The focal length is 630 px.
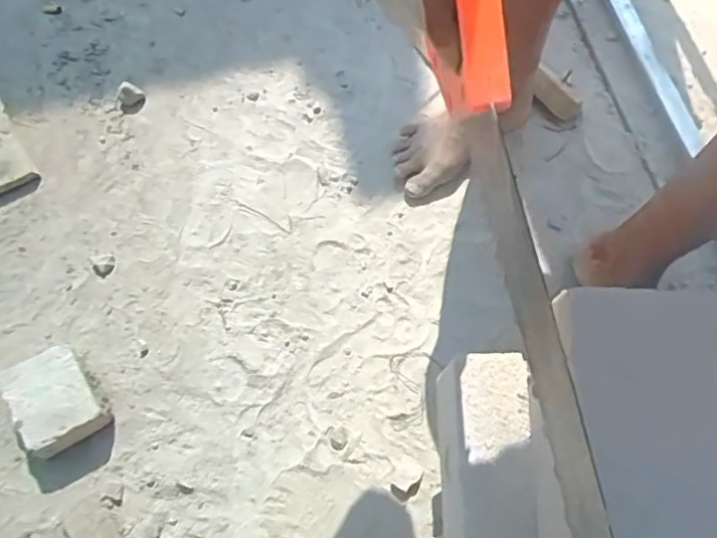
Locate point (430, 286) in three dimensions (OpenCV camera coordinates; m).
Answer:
(0.095, 0.024, 0.826)

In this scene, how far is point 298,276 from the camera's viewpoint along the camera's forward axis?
82.3 cm

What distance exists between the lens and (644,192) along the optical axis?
2.877 feet

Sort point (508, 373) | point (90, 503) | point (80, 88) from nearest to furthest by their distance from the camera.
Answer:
point (508, 373), point (90, 503), point (80, 88)

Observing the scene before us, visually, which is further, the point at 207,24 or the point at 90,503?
the point at 207,24

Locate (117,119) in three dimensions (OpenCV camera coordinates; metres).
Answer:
(-0.347, -0.215, 0.910)

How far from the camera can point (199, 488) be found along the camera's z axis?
0.738 meters

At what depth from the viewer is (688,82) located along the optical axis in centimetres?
95.9

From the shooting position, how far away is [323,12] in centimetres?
98.6

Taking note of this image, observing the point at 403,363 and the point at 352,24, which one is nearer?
the point at 403,363

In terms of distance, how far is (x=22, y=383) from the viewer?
0.725m

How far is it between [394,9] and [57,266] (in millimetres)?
618

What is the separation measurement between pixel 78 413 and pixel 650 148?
838 millimetres

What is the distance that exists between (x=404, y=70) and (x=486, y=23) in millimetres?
648

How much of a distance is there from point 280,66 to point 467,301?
45.4 centimetres

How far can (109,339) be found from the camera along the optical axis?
800mm

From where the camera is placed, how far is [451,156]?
0.826m

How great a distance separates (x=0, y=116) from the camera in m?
0.898

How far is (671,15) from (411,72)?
451 mm

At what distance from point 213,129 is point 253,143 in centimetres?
6.3

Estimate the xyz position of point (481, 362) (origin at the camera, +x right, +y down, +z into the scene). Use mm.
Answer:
(93, 70, 469)

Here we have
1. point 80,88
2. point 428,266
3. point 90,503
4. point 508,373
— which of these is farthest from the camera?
point 80,88

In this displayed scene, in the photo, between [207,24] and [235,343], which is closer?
[235,343]
